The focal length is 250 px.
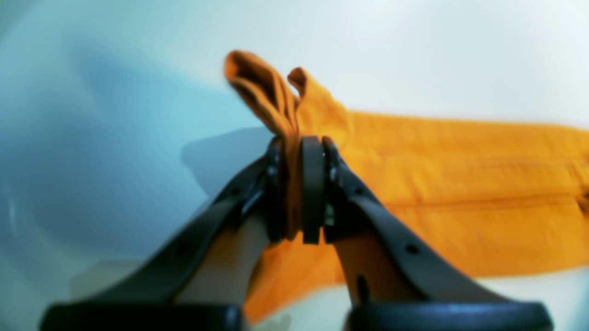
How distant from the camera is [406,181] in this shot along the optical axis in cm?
18.8

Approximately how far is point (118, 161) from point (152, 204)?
42 mm

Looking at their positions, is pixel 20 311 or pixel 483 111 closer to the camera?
pixel 20 311

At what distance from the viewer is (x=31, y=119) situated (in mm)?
184

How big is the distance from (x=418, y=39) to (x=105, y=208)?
0.998 feet

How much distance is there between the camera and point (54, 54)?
193 mm

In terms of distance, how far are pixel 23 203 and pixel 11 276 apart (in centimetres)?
5.0

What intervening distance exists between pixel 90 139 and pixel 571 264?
401 mm

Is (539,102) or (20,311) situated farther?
(539,102)

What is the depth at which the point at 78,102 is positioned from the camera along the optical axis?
19.0cm

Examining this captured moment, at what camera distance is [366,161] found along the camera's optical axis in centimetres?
18.9

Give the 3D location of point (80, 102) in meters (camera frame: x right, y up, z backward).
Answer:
(-0.169, 0.051, -0.190)

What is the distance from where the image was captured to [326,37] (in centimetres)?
22.4

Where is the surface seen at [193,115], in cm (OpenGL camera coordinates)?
(-8.4, 4.2, -19.9)

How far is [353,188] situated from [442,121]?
0.16 m

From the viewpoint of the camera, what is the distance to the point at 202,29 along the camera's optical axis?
211 millimetres

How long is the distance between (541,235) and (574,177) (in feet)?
0.20

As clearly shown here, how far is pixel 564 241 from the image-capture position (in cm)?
20.3

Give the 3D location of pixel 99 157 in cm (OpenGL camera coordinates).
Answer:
(-15.1, 0.8, -18.7)

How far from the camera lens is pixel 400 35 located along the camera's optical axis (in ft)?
0.77
